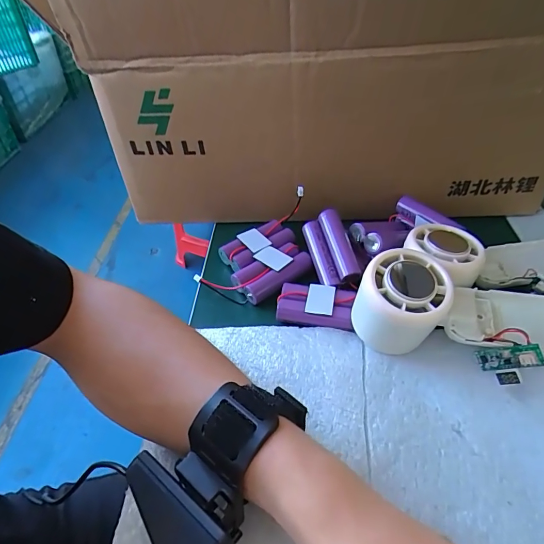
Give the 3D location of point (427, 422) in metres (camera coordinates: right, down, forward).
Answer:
(0.095, 0.093, 0.244)

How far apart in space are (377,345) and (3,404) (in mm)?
1116

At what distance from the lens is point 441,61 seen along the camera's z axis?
11.41 inches

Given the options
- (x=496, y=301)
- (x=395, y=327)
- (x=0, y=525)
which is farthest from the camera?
(x=0, y=525)

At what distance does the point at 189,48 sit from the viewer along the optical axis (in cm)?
29.3

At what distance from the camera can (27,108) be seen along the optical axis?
84.99 inches

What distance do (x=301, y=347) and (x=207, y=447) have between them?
4.56 inches

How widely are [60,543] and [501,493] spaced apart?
385 millimetres

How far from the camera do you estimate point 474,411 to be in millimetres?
245

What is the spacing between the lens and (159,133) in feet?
1.136

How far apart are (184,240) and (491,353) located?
1.191 m

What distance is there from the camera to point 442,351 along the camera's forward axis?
0.922 ft

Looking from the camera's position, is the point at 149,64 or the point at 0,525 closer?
the point at 149,64

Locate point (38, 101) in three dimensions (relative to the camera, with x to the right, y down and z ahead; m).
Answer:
(-1.299, -0.951, 2.210)

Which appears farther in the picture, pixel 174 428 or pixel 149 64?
pixel 149 64

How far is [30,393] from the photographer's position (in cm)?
111.6

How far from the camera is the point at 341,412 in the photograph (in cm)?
25.0

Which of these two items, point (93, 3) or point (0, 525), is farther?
point (0, 525)

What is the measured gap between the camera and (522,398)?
0.809 feet

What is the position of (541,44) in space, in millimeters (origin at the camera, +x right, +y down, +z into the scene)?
(189, -160, 279)

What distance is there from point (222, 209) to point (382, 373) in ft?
0.745

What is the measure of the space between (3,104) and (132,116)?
89.71 inches

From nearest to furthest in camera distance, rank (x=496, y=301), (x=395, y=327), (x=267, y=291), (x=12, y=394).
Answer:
(x=395, y=327)
(x=496, y=301)
(x=267, y=291)
(x=12, y=394)
